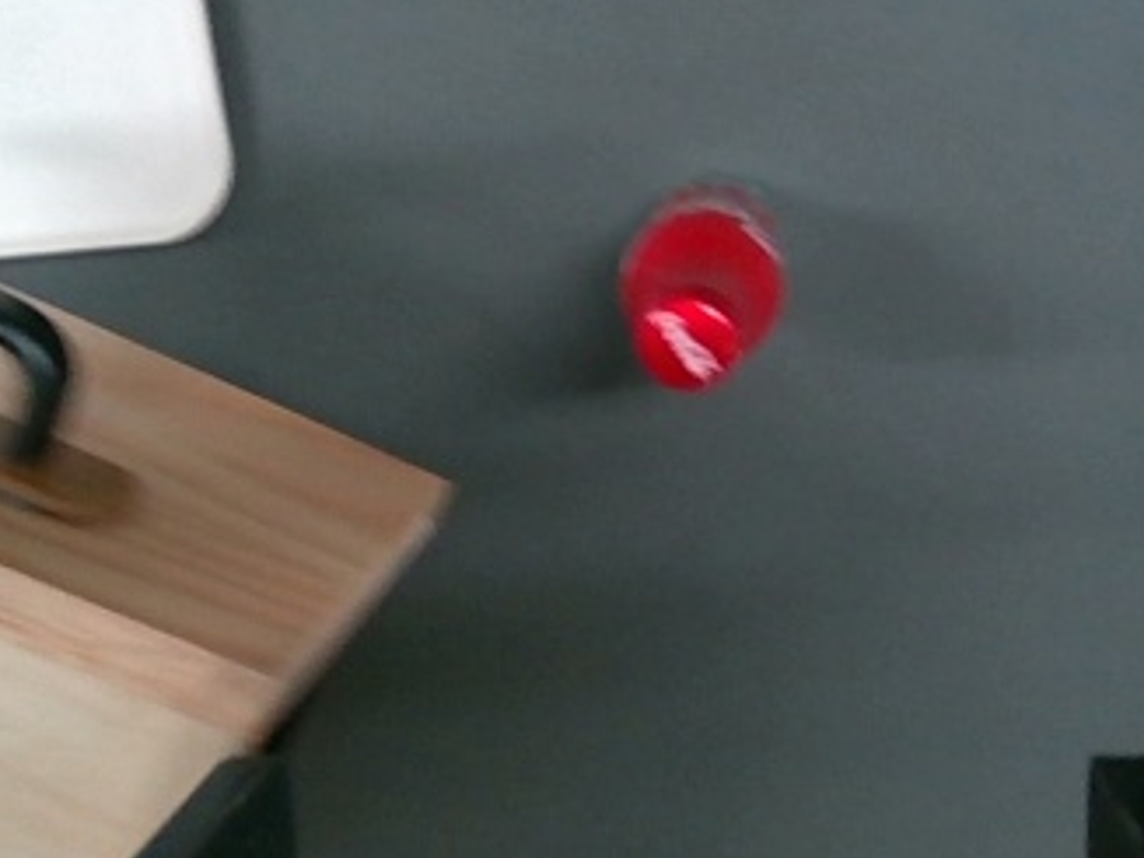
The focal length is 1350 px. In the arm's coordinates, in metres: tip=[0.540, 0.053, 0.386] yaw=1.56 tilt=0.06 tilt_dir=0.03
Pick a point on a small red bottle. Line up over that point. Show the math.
Small red bottle: pixel (697, 292)
Going straight down, the gripper lands at: (732, 320)
Gap right in the picture ≈ -0.011 m
Gap up in the picture ≈ 0.008 m
Picture right, in the arm's axes = (cos(yaw), sin(yaw)) = (cos(1.56), sin(1.56)) = (0.011, 1.000)
Picture up, in the arm's axes = (-sin(yaw), cos(yaw)) = (-1.000, 0.011)
Move = gap right × picture right + gap up × picture up = -0.011 × (0.011, 1.000) + 0.008 × (-1.000, 0.011) = (-0.008, -0.011) m
Goal = tip + move = (0.540, 0.053) + (-0.008, -0.011) = (0.532, 0.042) m
Distance to move = √((-0.008)² + (-0.011)²) = 0.014 m
Lined up already (within 0.02 m)? 0.014 < 0.02, so yes
